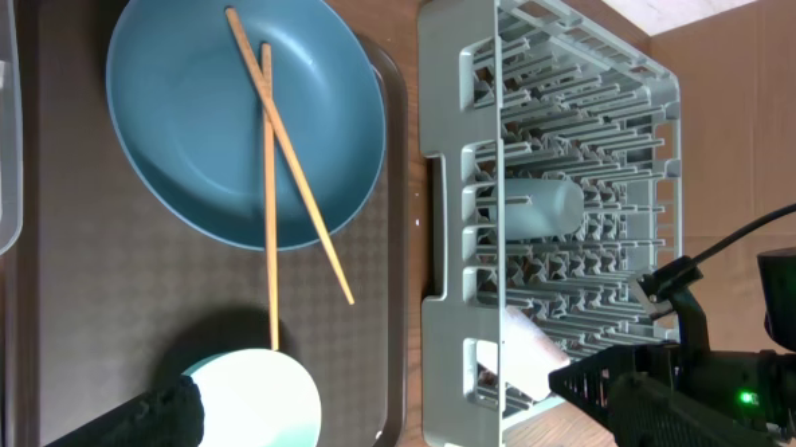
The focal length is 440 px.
1. The blue plate near 183,101: left or right of the hand?
Left.
2. The blue plate near 183,101 relative to the end effector axis, up/down, as seen from the wrist camera? Answer in inches.
Up by 1.0 inches.
3. How far away along the pointing direction is the blue plate near 183,101 from the gripper fingertips? Answer in inches.
10.0 inches.
